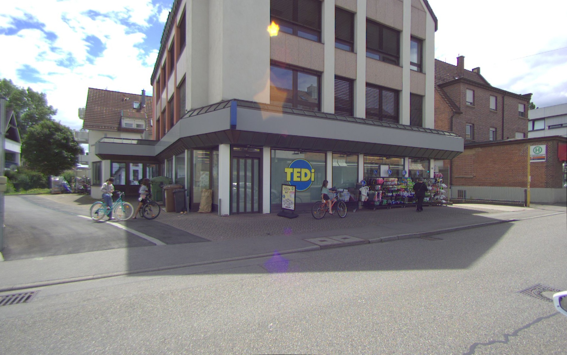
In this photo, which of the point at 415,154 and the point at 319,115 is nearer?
the point at 319,115

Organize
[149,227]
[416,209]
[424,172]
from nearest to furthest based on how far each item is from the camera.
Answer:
[149,227], [416,209], [424,172]

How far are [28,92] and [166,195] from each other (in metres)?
64.2

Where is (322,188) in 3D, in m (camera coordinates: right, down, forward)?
(1.39, 0.33, 10.89)

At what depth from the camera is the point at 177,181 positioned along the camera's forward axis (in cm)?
1455

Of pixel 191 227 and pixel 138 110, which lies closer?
pixel 191 227

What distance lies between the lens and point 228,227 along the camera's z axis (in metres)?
8.58

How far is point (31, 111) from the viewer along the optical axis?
54564mm

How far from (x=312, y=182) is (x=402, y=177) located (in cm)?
546

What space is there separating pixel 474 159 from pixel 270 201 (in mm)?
19538

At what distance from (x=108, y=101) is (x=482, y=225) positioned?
135 ft

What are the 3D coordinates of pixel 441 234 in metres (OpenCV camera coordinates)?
(4.76, 1.61, 8.91)

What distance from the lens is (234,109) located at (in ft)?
31.0

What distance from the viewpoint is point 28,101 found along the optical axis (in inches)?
2133

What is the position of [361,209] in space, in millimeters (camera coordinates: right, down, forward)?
(3391, 1255, 13023)

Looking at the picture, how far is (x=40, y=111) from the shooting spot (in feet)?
180

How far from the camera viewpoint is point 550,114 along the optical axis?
45413mm

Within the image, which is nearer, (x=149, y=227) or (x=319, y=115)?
(x=149, y=227)

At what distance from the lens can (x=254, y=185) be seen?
11.4 metres

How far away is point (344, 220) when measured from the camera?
34.0ft

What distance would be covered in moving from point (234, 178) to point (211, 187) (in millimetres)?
1523

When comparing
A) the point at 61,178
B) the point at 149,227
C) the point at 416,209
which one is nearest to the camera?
the point at 149,227

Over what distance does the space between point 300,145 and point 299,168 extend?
1.08 m
